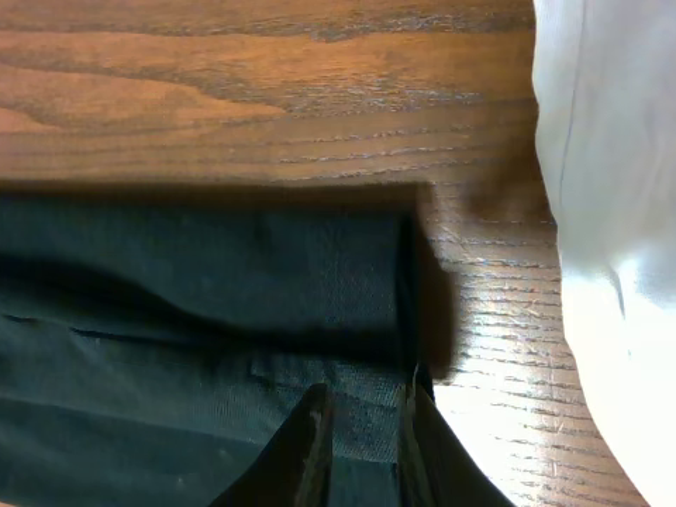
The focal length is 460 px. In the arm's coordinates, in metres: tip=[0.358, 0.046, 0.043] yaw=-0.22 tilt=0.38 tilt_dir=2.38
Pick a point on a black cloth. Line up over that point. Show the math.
Black cloth: at (173, 310)
Where the gripper would land: (417, 331)
Offset right in the image ≈ -0.092 m
Offset up in the image ≈ -0.005 m, ignoring height (the point only appears above the landing spot because of the viewpoint)
Image right, in the arm's axes = (cos(yaw), sin(yaw)) = (cos(-0.22), sin(-0.22)) = (0.976, -0.218)
Image up, in the arm's axes = (-sin(yaw), cos(yaw)) = (0.218, 0.976)
Move = offset right · image right + offset up · image up = -0.092 · (0.976, -0.218) + (-0.005) · (0.218, 0.976) = (-0.091, 0.015) m
Target = tip + move = (0.358, 0.046) + (-0.091, 0.015) = (0.267, 0.061) m
Length of the move = √((-0.091)² + 0.015²) = 0.092 m
Lined up to begin with (within 0.02 m)? 0.092 ≥ 0.02, so no
